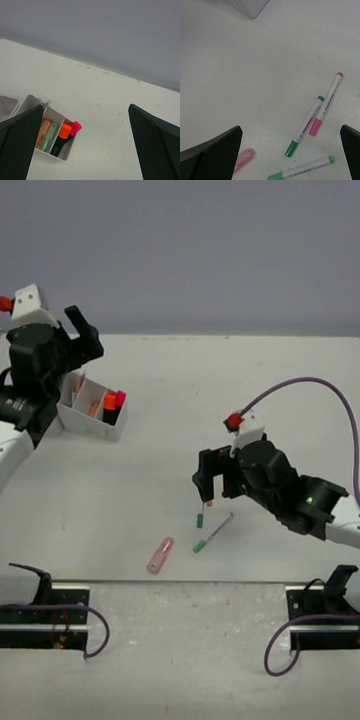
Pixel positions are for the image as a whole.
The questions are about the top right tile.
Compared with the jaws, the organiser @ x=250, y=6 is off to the left.
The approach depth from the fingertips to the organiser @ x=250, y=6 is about 29.0 cm.
